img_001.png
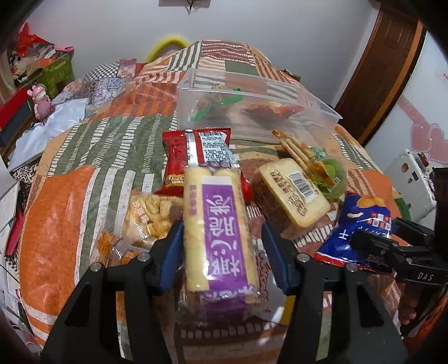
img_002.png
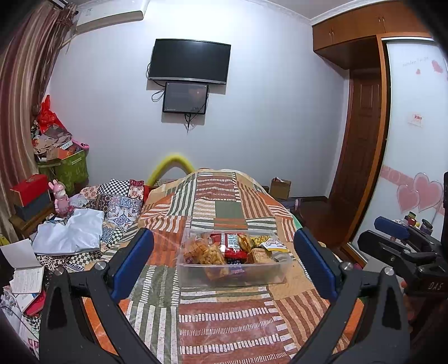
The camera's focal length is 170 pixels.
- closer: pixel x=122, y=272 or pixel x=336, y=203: Pixel x=122, y=272
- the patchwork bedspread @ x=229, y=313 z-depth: 26.4 cm
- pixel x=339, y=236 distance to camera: 152.2 cm
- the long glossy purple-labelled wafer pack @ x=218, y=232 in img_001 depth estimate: 10.1 cm
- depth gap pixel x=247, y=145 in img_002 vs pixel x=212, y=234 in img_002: 131.5 cm
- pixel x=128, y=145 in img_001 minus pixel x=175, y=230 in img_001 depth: 11.1 cm
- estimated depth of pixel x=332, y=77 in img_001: 158.1 cm
